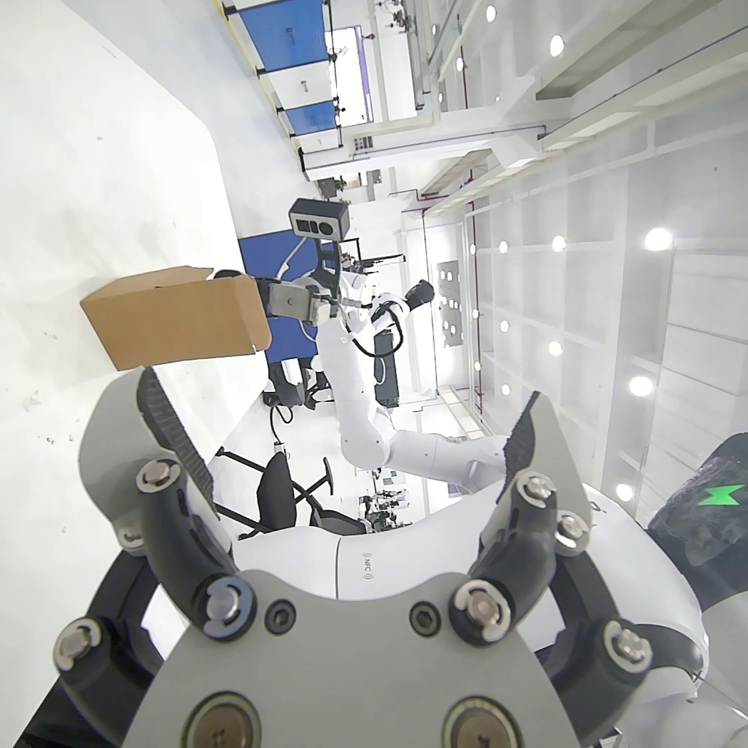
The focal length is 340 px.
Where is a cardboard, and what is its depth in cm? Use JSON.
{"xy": [167, 315], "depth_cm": 33.6}
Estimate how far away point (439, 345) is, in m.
6.982
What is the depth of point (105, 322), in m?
0.337
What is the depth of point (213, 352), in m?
0.357
